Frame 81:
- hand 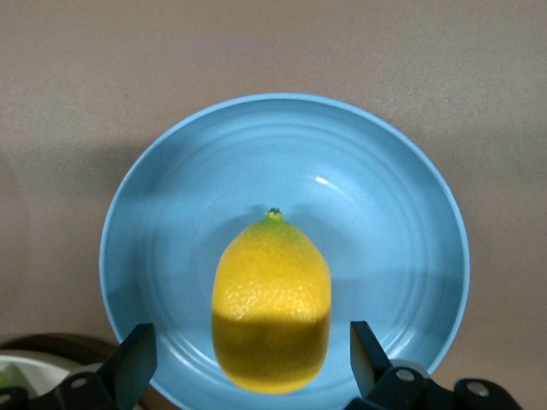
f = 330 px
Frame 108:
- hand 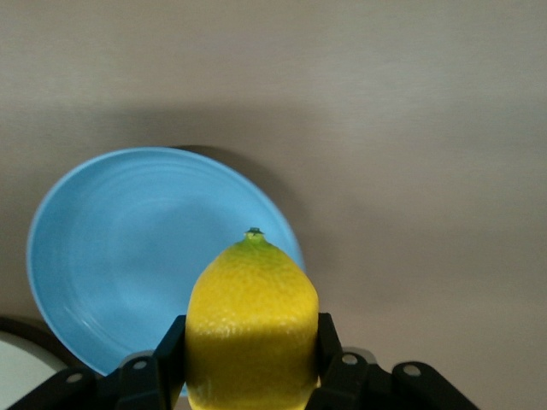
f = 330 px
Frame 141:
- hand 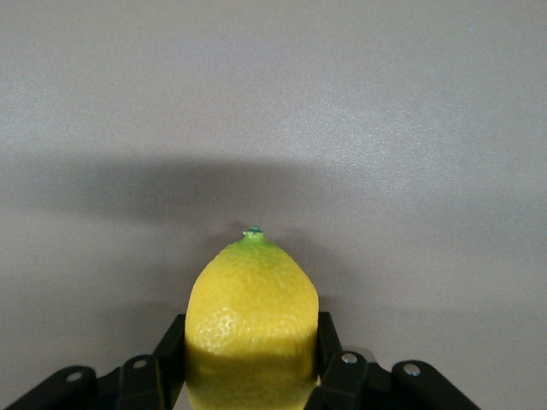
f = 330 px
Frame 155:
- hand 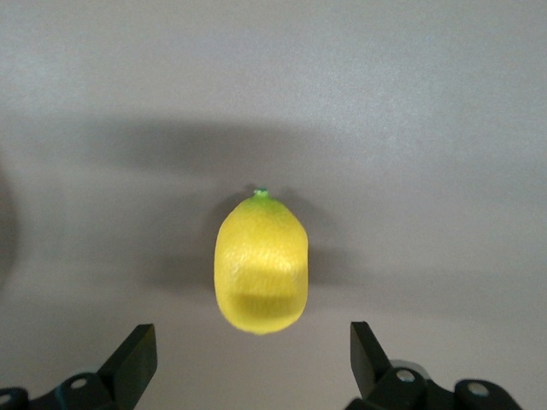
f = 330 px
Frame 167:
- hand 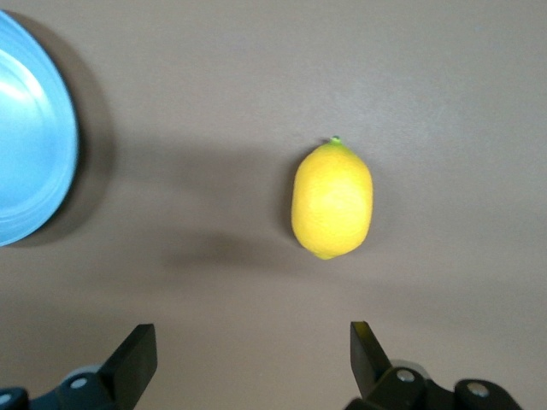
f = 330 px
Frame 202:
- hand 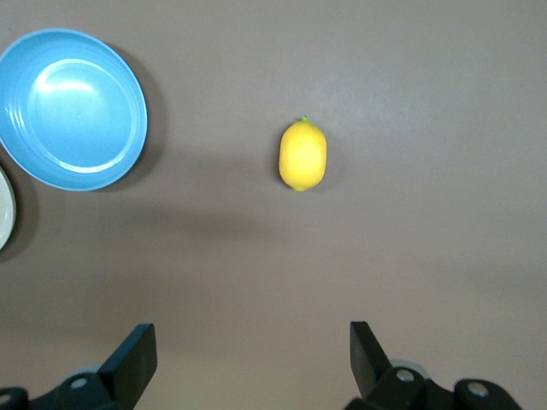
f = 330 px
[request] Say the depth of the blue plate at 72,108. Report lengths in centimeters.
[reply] 43.3 centimetres.
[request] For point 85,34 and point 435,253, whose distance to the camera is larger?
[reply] Point 435,253.
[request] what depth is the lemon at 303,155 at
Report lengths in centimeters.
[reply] 39.1 centimetres.
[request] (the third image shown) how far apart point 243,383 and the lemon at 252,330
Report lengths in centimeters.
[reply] 1.9 centimetres.
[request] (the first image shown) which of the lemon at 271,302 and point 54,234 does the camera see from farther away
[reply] Point 54,234.
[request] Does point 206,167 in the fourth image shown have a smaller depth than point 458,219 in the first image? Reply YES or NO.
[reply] NO.
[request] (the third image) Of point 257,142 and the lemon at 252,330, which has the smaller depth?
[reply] The lemon at 252,330.
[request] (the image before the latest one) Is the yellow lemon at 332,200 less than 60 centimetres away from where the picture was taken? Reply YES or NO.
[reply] YES.
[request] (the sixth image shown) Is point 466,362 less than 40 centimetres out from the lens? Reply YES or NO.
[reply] NO.
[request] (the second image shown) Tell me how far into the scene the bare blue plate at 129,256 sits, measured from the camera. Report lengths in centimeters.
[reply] 25.4 centimetres.
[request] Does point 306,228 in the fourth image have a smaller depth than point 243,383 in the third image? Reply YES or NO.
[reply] NO.
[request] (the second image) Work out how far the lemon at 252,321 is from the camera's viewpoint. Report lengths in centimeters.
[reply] 12.1 centimetres.
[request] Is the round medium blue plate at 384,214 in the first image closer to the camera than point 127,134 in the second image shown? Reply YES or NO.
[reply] YES.
